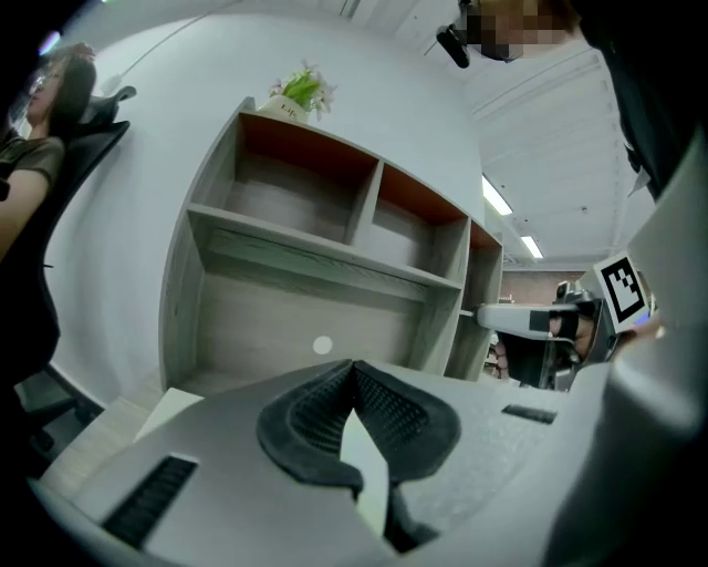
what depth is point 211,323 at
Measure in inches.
12.2 in
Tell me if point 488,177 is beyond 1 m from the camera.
yep
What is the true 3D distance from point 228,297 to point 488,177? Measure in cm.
283.4 cm
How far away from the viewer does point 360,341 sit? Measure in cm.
44.7 cm
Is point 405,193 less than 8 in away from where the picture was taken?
nope
